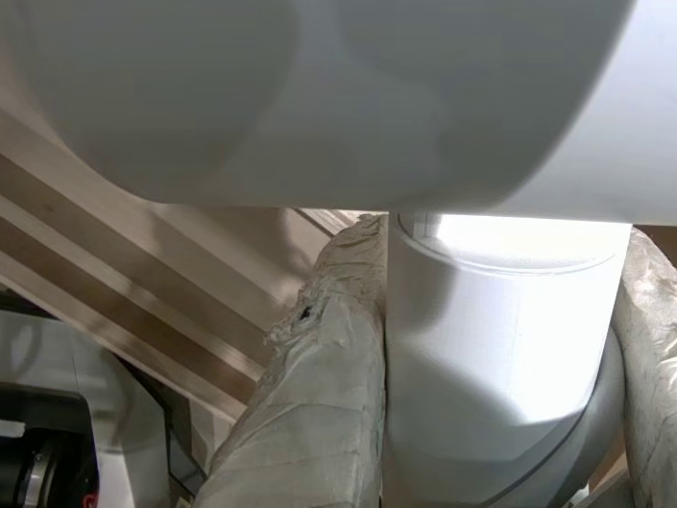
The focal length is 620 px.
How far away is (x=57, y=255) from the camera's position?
0.643m

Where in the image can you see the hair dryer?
[498,350]

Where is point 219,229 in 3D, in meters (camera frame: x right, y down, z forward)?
(-0.136, -0.028, 0.764)

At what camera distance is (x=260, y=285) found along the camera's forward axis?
0.777 metres

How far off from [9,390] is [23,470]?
0.341 feet

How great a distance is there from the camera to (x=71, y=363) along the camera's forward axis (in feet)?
2.600

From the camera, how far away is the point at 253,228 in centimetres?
76.4

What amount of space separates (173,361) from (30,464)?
339 millimetres

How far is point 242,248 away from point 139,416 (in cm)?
25.2

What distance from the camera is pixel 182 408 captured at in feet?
2.706

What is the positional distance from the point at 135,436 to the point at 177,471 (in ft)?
0.251

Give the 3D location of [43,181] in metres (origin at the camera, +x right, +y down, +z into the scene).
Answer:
(-0.320, -0.079, 0.748)

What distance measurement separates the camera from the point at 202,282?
77.4 cm

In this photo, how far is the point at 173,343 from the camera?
0.636 metres

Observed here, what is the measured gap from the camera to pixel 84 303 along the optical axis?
593 millimetres
